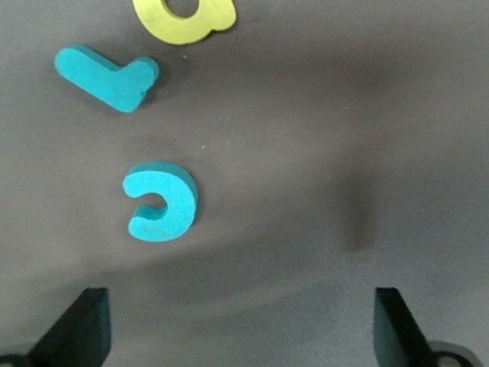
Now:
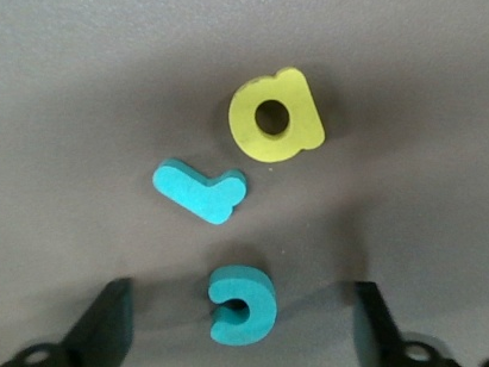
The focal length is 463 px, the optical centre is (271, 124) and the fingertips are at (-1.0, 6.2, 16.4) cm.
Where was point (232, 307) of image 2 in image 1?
[152, 205]
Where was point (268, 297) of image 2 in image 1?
[185, 191]
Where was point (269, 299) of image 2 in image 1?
[187, 194]
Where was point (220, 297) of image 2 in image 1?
[136, 191]
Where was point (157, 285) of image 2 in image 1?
[74, 183]
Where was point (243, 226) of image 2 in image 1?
[160, 119]
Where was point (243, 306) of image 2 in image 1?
[161, 202]
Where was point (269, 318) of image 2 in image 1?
[188, 214]
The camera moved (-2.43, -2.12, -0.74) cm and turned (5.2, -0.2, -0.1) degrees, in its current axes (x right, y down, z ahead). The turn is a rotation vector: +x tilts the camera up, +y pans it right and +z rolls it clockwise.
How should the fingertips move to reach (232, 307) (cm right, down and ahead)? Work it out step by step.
Match in image 1: (152, 205)
Lens distortion: small
With the camera's turn undone = (152, 205) rotated by (-5.2, 0.2, 0.1) degrees = (151, 249)
Disparity in x = 151 - 232 = -81 px
Pixels from centre = 151 - 271 = -120 px
Depth = (focal length * move right - pixels from centre * move ahead) / disparity = (463 * (-2.43) - (-120) * (-0.74)) / (-81) = (-1125.09 - 88.8) / (-81) = -1213.89 / (-81) = 15.0 cm
Right of the camera = (x - centre x) * depth / focal length = (232 - 271) * 15.0 / 463 = -1.3 cm
Down from the camera = (y - centre y) * depth / focal length = (307 - 124) * 15.0 / 463 = 5.9 cm
From the fingertips = (right, down, depth) - fingertips = (-1.3, 5.9, 15.0) - (-1.0, 6.2, 16.4) = (-0.3, -0.3, -1.4) cm
Between the fingers? yes
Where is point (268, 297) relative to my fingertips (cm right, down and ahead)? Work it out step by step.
Match in image 1: (185, 191)
Lens distortion: small
With the camera's turn undone = (185, 191) rotated by (-5.2, 0.2, 0.1) degrees = (185, 234)
Disparity in x = 185 - 268 = -83 px
Pixels from centre = 185 - 271 = -86 px
Depth = (focal length * move right - pixels from centre * move ahead) / disparity = (463 * (-2.43) - (-86) * (-0.74)) / (-83) = (-1125.09 - 63.64) / (-83) = -1188.73 / (-83) = 14.3 cm
Right of the camera = (x - centre x) * depth / focal length = (268 - 271) * 14.3 / 463 = -0.1 cm
Down from the camera = (y - centre y) * depth / focal length = (297 - 124) * 14.3 / 463 = 5.3 cm
From the fingertips = (right, down, depth) - fingertips = (-0.1, 5.3, 14.3) - (-1.0, 6.2, 16.4) = (0.9, -0.9, -2.1) cm
Between the fingers? maybe
